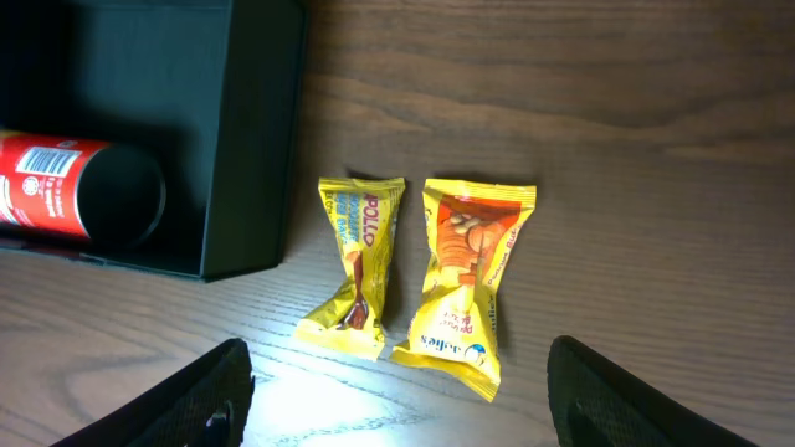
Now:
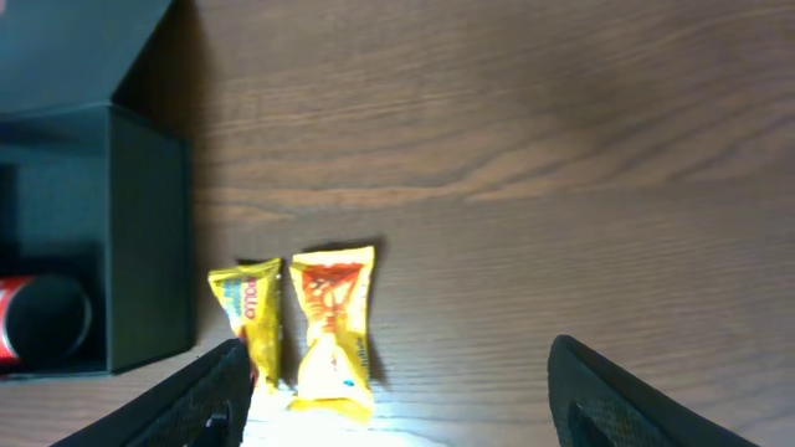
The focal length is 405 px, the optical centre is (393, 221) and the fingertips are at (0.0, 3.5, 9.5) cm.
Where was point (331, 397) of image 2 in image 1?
[448, 359]
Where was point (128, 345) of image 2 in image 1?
[220, 252]
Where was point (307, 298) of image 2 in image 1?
[443, 235]
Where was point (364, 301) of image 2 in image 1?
[508, 252]
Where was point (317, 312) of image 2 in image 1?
[456, 254]
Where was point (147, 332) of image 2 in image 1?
[240, 241]
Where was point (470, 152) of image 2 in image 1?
[684, 90]
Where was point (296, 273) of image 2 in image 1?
[431, 202]
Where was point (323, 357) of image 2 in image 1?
[453, 311]
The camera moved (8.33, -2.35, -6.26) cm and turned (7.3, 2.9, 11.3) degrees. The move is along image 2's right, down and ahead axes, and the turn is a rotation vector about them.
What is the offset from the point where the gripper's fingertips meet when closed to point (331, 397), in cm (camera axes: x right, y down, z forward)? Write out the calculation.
Match in image 1: (448, 359)
Lens distortion: small
With the camera's turn undone = (448, 359) rotated by (-7.3, -2.9, -11.3) degrees = (462, 406)
Parallax in x = 462 - 331 = 131 px
Pixels from centre = 462 - 393 = 69 px
Depth = (focal length × move right - pixels from centre × move ahead) / parallax = (405 × 8.33 - 69 × (-6.26)) / 131 = (3373.65 - (-431.94)) / 131 = 3805.59 / 131 = 29.1 cm
Right of the camera ≈ -4.5 cm
Down from the camera ≈ 12.8 cm
From the fingertips = (right, down, depth) - fingertips = (-4.5, 12.8, 29.1) - (0.0, 3.5, 9.5) = (-4.5, 9.3, 19.6) cm
Is that point where the fingertips would close? no
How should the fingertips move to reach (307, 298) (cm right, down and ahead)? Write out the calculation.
Match in image 1: (443, 235)
Lens distortion: small
With the camera's turn undone = (443, 235) rotated by (-7.3, -2.9, -11.3) degrees = (430, 278)
Parallax in x = 430 - 307 = 123 px
Pixels from centre = 430 - 393 = 37 px
Depth = (focal length × move right - pixels from centre × move ahead) / parallax = (405 × 8.33 - 37 × (-6.26)) / 123 = (3373.65 - (-231.62)) / 123 = 3605.27 / 123 = 29.3 cm
Right of the camera = (x - centre x) × depth / focal length = (307 - 393) × 29.3 / 405 = -6.2 cm
Down from the camera = (y - centre y) × depth / focal length = (298 - 221) × 29.3 / 405 = 5.6 cm
From the fingertips = (right, down, depth) - fingertips = (-6.2, 5.6, 29.3) - (0.0, 3.5, 9.5) = (-6.2, 2.1, 19.8) cm
Is that point where the fingertips would close? no
